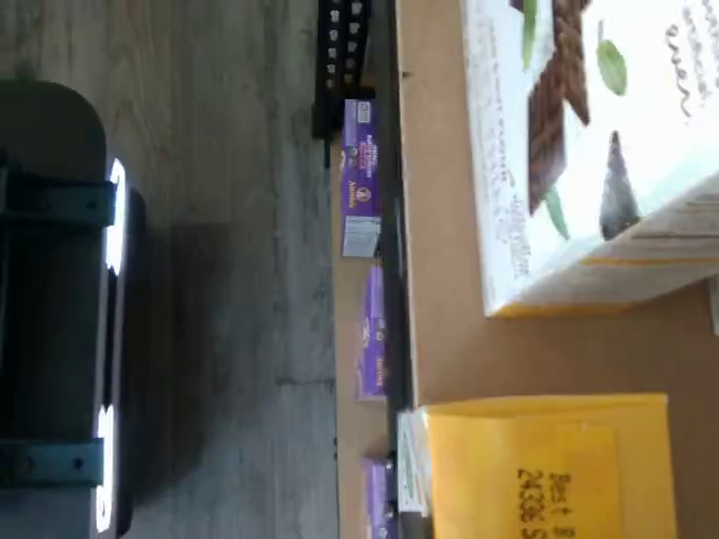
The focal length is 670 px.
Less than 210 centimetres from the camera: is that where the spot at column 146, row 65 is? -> Yes
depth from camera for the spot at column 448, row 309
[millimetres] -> 268 millimetres
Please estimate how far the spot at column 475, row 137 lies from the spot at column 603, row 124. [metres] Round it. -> 0.12 metres
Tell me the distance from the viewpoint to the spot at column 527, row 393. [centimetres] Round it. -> 26 centimetres
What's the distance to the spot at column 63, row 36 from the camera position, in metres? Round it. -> 1.05 metres
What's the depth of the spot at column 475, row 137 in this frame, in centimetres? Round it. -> 27 centimetres
